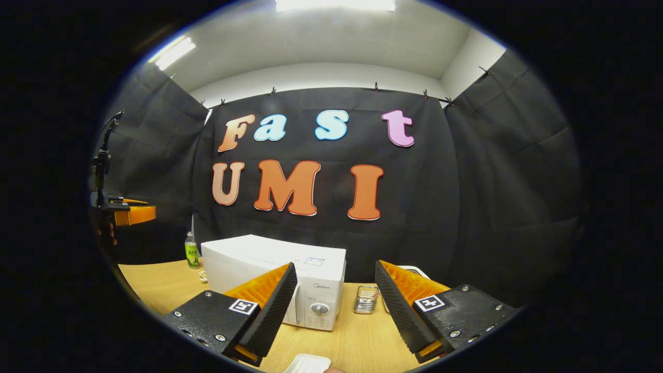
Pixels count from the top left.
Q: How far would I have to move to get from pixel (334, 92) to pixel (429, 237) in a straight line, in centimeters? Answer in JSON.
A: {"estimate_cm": 110}
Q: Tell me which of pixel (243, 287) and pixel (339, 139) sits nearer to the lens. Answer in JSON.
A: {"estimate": "pixel (243, 287)"}
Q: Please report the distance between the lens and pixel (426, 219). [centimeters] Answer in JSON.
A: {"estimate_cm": 69}
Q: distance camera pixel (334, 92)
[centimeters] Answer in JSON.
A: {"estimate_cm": 89}
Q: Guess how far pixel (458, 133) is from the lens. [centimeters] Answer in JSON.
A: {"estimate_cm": 70}
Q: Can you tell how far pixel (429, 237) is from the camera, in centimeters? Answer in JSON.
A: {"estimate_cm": 67}
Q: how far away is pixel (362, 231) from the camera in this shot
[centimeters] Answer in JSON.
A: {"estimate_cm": 72}
